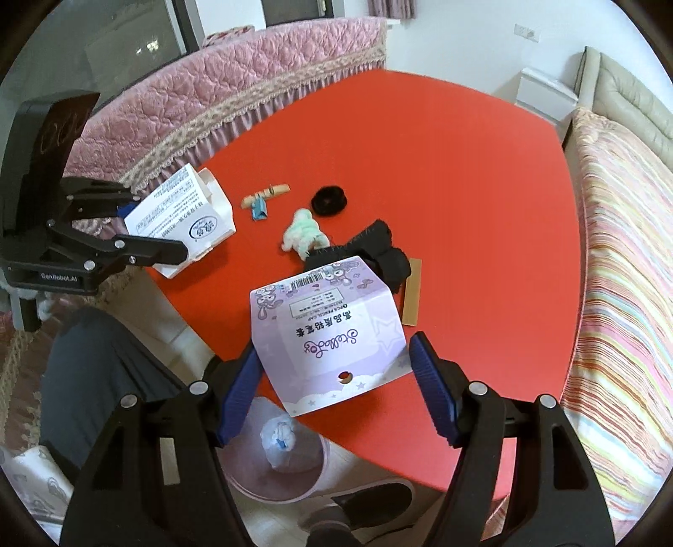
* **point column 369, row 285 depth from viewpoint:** 4.6 inches
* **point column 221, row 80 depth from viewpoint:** 12.8 inches
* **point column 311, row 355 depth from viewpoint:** 4.2 inches
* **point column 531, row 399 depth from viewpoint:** 5.6 inches
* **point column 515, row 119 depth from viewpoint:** 14.7 inches
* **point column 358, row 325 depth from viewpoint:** 4.3 inches
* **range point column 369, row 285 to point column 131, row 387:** 14.8 inches
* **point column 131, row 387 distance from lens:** 10.2 inches
